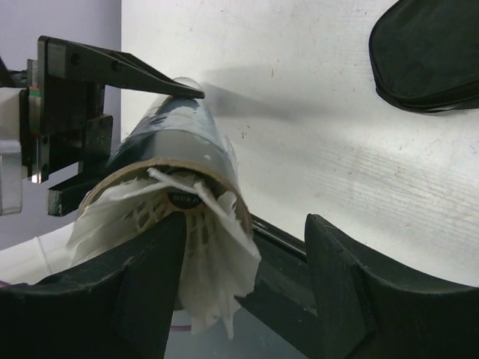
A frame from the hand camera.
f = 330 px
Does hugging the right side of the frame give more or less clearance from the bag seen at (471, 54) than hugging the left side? less
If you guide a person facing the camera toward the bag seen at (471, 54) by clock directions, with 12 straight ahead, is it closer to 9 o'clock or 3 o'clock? 9 o'clock
